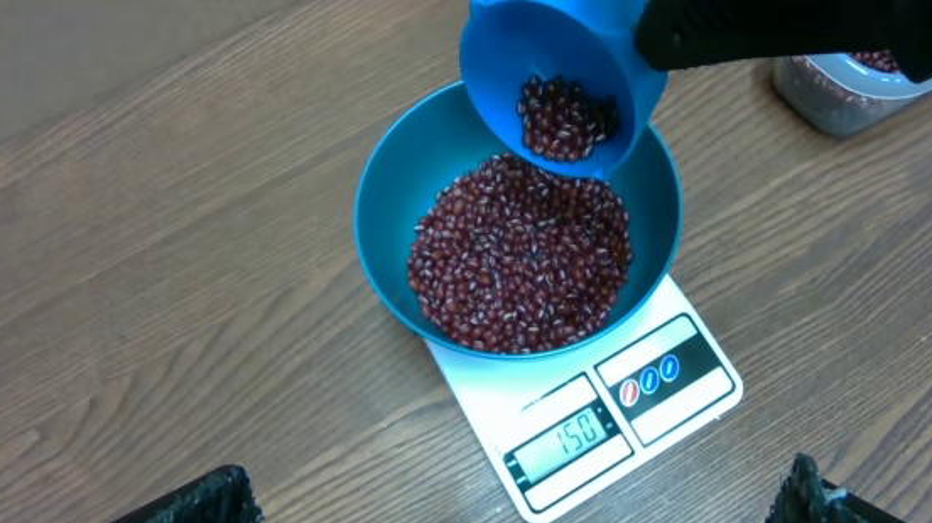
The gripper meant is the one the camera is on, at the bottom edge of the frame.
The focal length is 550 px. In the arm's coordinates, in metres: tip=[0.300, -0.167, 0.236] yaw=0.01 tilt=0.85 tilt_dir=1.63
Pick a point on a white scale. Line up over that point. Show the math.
White scale: at (576, 414)
Spot straight below the gripper: (542, 520)
Gap right in the picture ≈ 0.021 m
Gap up in the picture ≈ 0.058 m
Picture right, in the arm's axes = (cos(yaw), sin(yaw)) = (cos(0.01), sin(0.01)) = (1.000, 0.010)
Picture up, in the arm's axes = (-sin(yaw), cos(yaw)) = (-0.010, 1.000)
Move = gap right × picture right + gap up × picture up = 0.021 × (1.000, 0.010) + 0.058 × (-0.010, 1.000) = (0.020, 0.058) m
New position = tip + move = (0.300, -0.167) + (0.020, 0.058) = (0.320, -0.109) m
Distance to move = √(0.020² + 0.058²) = 0.061 m
Lined up to begin with (within 0.02 m)? 0.061 ≥ 0.02, so no
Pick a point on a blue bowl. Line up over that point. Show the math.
Blue bowl: at (438, 142)
Spot straight below the gripper: (542, 520)
Gap right in the picture ≈ -0.061 m
Gap up in the picture ≈ 0.208 m
Picture right, in the arm's axes = (cos(yaw), sin(yaw)) = (cos(0.01), sin(0.01)) = (1.000, 0.010)
Picture up, in the arm's axes = (-sin(yaw), cos(yaw)) = (-0.010, 1.000)
Move = gap right × picture right + gap up × picture up = -0.061 × (1.000, 0.010) + 0.208 × (-0.010, 1.000) = (-0.063, 0.207) m
New position = tip + move = (0.300, -0.167) + (-0.063, 0.207) = (0.237, 0.040) m
Distance to move = √((-0.063)² + 0.207²) = 0.216 m
Lined up to begin with (within 0.02 m)? 0.216 ≥ 0.02, so no
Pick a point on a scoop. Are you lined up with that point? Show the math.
Scoop: at (549, 39)
Spot straight below the gripper: (542, 520)
Gap right in the picture ≈ 0.006 m
Gap up in the picture ≈ 0.177 m
Picture right, in the arm's axes = (cos(yaw), sin(yaw)) = (cos(0.01), sin(0.01)) = (1.000, 0.010)
Picture up, in the arm's axes = (-sin(yaw), cos(yaw)) = (-0.010, 1.000)
Move = gap right × picture right + gap up × picture up = 0.006 × (1.000, 0.010) + 0.177 × (-0.010, 1.000) = (0.004, 0.177) m
New position = tip + move = (0.300, -0.167) + (0.004, 0.177) = (0.304, 0.010) m
Distance to move = √(0.004² + 0.177²) = 0.177 m
Lined up (within 0.02 m)? 0.177 ≥ 0.02, so no
